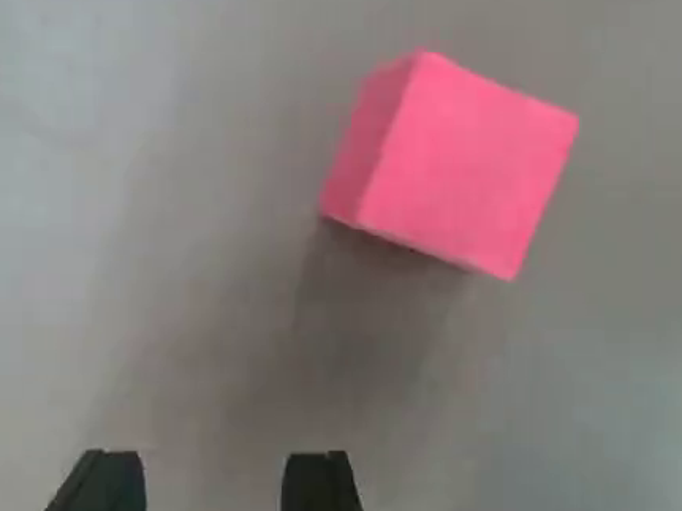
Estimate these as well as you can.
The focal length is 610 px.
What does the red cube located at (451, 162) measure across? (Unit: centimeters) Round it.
For the red cube located at (451, 162), the width is 8 centimeters.
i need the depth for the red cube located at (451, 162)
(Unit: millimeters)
In camera coordinates, the red cube located at (451, 162) has a depth of 201 millimeters.
